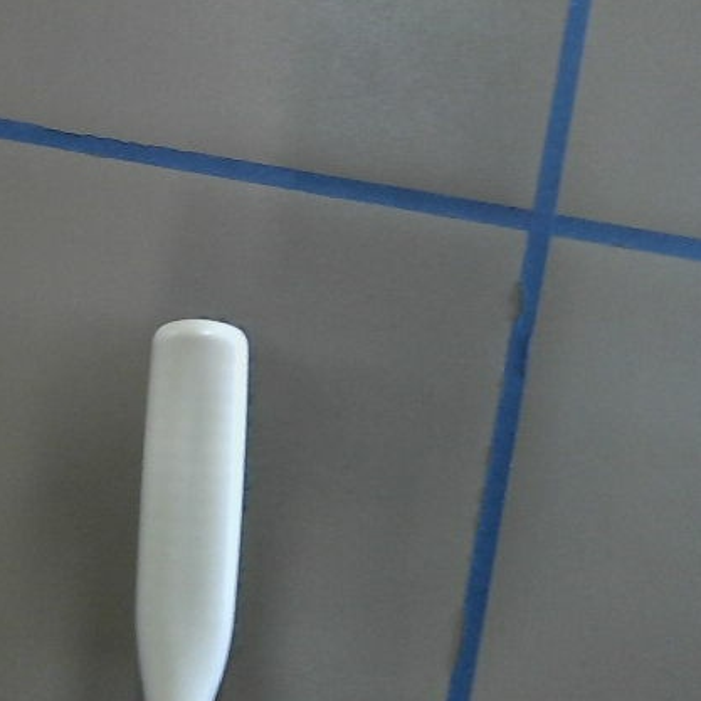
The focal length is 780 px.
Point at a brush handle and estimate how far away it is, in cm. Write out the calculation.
Position in the image: (195, 407)
Endpoints: (139, 530), (238, 535)
Apparent size = sqrt((238 - 139)**2 + (535 - 530)**2) = 99 px
Physical size ~ 4.2 cm
Distance = focal length * physical size / apparent size = 780 * 4.2 / 99 = 33.1 cm
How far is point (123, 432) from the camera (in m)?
0.37
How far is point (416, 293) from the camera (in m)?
0.36
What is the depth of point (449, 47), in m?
0.37
